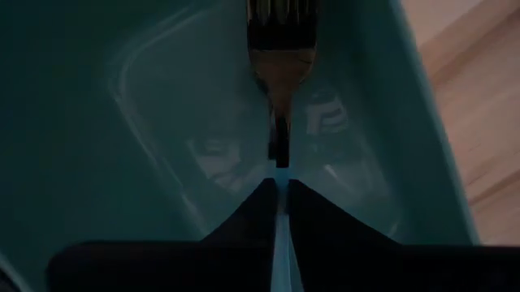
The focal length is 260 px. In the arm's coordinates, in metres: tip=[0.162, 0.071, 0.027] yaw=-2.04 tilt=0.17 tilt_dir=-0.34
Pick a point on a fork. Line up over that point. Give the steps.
Fork: pixel (279, 56)
Spot straight below the gripper: (281, 168)
Error right in the picture: about -0.003 m
Error up in the picture: about 0.055 m
Picture right, in the arm's axes = (cos(yaw), sin(yaw)) = (cos(-2.04), sin(-2.04)) = (-0.452, -0.892)
Picture up, in the arm's axes = (-sin(yaw), cos(yaw)) = (0.892, -0.452)
Move = error right * picture right + error up * picture up = -0.003 * (-0.452, -0.892) + 0.055 * (0.892, -0.452) = (0.050, -0.022) m
Target = tip + move = (0.162, 0.071) + (0.050, -0.022) = (0.212, 0.049) m
Distance to move = sqrt(0.050^2 + (-0.022)^2) = 0.055 m
Lined up before moving (within 0.02 m)? 0.055 >= 0.02, so no
